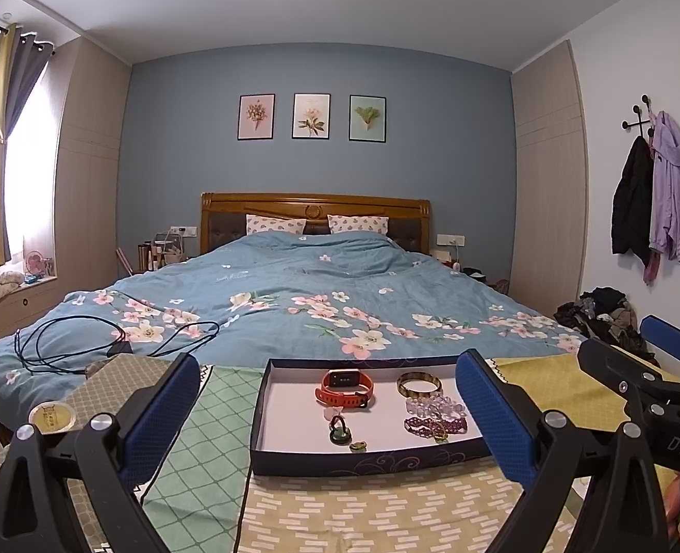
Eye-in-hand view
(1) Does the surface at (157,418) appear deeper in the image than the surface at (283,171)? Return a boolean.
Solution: false
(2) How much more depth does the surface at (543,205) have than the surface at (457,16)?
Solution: approx. 1.7 feet
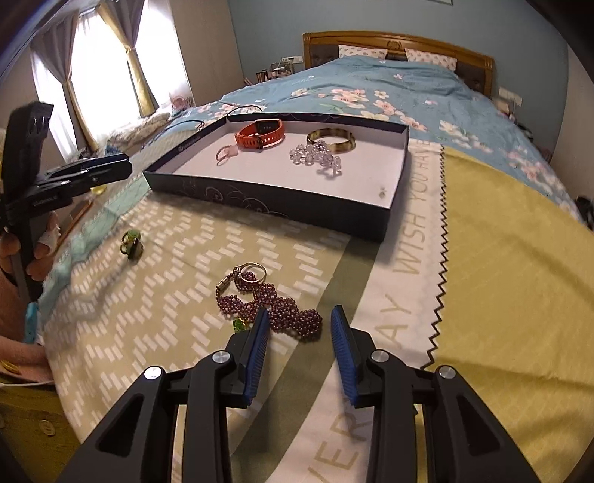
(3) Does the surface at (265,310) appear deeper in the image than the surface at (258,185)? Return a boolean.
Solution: false
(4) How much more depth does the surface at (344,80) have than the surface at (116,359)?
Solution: approx. 2.3 feet
